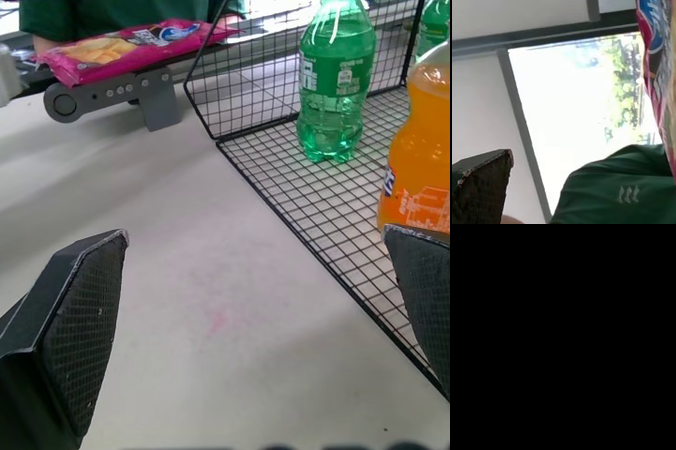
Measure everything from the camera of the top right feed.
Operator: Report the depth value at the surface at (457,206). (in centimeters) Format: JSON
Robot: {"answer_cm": 7.3}
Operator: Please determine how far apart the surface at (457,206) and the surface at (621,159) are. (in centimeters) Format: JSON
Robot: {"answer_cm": 81.7}
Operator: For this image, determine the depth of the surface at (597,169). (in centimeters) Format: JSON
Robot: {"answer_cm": 86.9}
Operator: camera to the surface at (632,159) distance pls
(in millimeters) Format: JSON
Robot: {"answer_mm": 861}
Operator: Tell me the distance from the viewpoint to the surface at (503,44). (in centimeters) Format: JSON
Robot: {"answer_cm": 103.6}
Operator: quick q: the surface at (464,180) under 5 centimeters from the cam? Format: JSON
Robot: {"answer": false}
